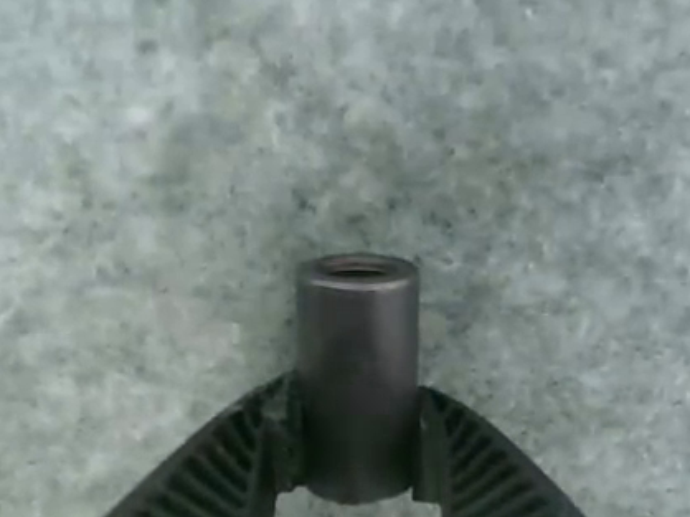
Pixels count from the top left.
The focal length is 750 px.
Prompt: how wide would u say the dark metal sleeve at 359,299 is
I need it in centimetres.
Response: 1.8 centimetres wide.

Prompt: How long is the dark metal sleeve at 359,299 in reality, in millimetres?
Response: close to 38 millimetres

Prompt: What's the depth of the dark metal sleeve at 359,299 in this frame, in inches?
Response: I'd estimate 4.2 inches.

